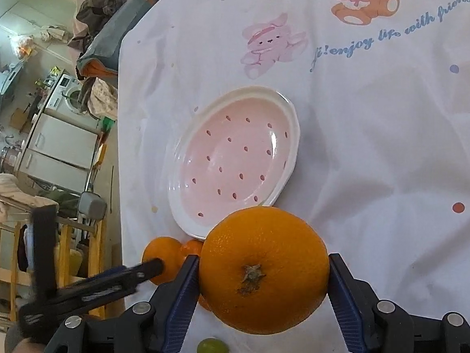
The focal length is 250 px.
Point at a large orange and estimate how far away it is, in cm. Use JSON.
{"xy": [263, 265], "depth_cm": 9.6}
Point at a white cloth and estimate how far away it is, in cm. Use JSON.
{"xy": [375, 153], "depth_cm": 20.6}
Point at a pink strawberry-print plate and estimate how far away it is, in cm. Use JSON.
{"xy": [236, 153], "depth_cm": 31.5}
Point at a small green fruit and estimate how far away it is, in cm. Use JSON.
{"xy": [211, 351], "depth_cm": 21.2}
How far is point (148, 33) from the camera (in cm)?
49.1
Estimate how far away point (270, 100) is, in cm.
28.3
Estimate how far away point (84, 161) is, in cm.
212.0
